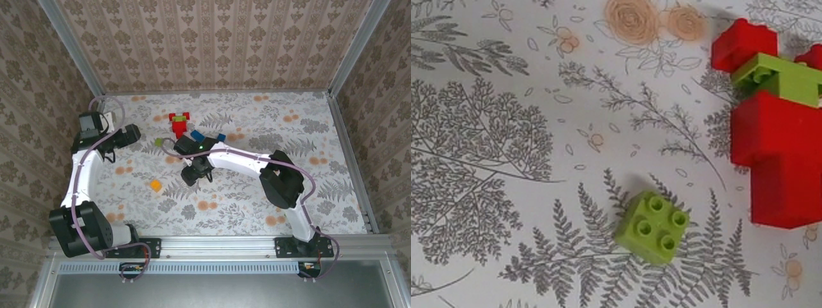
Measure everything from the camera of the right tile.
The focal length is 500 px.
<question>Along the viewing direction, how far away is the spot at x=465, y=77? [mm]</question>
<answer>287 mm</answer>
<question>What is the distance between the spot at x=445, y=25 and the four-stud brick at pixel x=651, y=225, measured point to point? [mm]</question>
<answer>166 mm</answer>
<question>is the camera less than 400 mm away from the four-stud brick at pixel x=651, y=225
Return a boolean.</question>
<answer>True</answer>
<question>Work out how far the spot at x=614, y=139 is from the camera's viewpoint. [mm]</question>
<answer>311 mm</answer>
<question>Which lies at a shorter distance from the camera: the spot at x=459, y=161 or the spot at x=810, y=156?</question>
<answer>The spot at x=459, y=161</answer>
